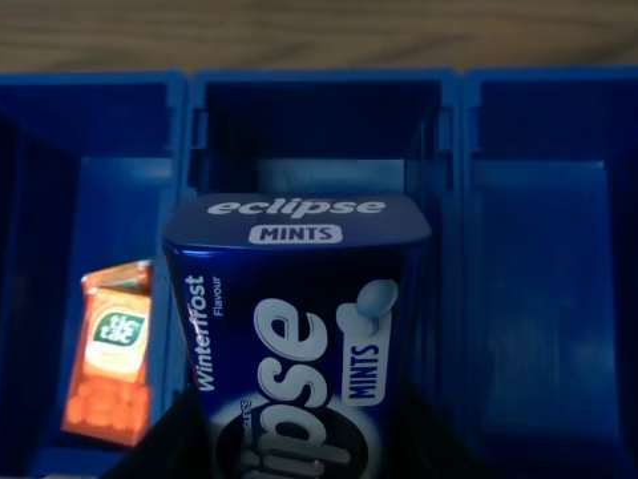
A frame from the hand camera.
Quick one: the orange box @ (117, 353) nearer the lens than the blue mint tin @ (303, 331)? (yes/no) No.
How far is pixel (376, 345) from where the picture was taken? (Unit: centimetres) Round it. Estimated at 6 cm.
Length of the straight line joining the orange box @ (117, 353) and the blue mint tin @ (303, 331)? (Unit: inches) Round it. The distance is about 6 in.
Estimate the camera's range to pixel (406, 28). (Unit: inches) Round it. The camera is 10 in from pixel (406, 28).
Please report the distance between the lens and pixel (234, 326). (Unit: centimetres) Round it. The depth is 6 cm.
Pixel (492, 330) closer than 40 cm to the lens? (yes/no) Yes.
